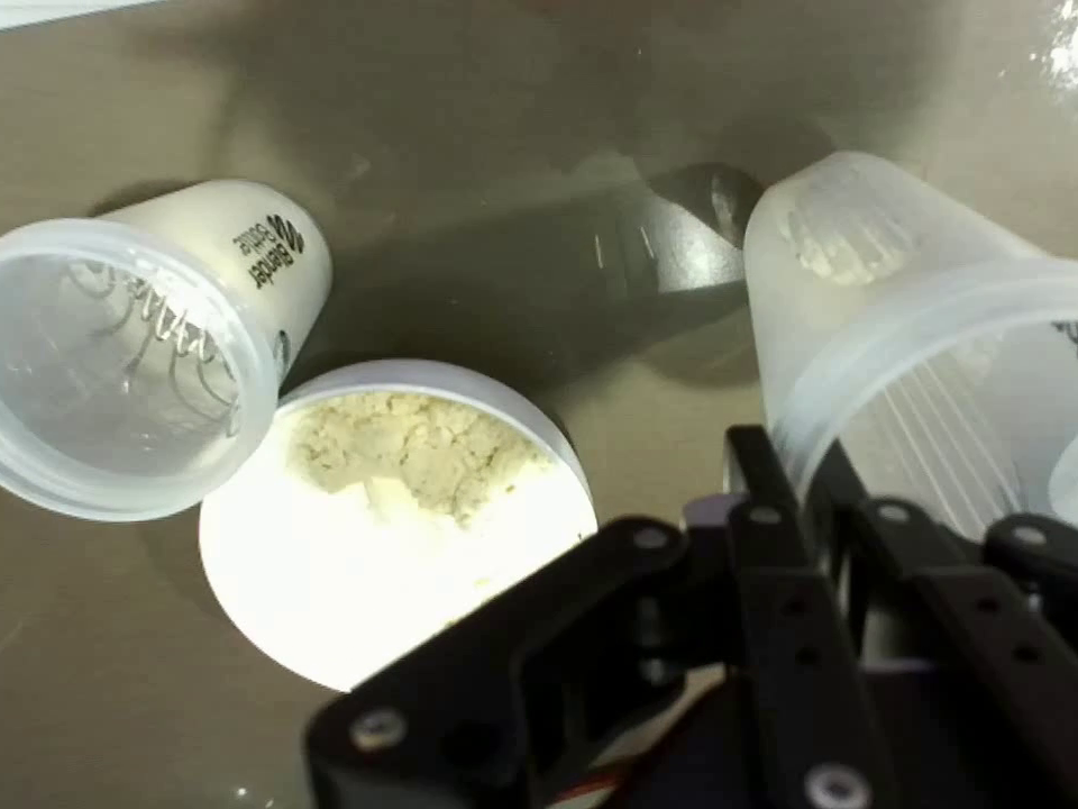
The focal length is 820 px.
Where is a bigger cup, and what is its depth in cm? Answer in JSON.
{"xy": [117, 324], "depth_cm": 30.6}
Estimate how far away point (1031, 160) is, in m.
0.36
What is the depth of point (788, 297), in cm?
19.6
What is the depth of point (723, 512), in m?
0.14
